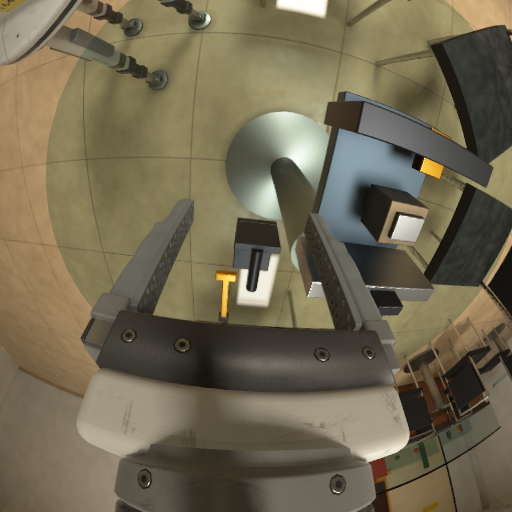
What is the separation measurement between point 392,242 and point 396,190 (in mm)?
78

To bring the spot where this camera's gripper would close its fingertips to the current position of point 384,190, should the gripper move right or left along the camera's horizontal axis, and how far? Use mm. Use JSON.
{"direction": "right", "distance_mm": 172}

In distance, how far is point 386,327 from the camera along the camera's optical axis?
80mm

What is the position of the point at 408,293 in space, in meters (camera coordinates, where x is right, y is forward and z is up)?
(0.208, 0.274, -0.051)

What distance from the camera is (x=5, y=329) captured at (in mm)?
2086

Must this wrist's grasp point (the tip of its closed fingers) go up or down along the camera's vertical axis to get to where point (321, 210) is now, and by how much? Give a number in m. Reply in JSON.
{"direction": "up", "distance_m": 0.035}

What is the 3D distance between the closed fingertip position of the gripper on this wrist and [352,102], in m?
0.140

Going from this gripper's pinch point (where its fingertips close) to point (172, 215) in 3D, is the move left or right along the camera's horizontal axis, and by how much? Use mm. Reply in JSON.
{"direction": "left", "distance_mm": 46}

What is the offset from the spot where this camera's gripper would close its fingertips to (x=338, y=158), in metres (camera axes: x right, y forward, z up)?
(0.109, 0.108, 0.097)

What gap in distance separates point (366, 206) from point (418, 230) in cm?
8.3

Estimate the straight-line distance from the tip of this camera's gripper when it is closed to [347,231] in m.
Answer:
0.221

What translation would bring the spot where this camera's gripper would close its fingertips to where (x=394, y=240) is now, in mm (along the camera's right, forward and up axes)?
(184, 107, -8)

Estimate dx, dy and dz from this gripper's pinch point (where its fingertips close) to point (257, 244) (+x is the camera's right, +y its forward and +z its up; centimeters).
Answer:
(0.6, 13.0, -1.4)

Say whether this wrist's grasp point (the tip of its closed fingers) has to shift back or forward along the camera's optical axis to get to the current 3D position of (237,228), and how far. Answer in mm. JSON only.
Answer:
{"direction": "forward", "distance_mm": 157}

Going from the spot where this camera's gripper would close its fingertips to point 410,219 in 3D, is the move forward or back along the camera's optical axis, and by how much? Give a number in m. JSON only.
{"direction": "forward", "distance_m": 0.078}

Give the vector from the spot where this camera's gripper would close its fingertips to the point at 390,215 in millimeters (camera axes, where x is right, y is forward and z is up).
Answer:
(166, 87, 21)

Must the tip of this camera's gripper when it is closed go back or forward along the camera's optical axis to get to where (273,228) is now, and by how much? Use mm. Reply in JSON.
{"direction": "forward", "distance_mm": 171}

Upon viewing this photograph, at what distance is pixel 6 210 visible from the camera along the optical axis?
1.056m

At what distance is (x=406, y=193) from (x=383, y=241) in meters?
0.088

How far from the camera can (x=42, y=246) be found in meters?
1.254
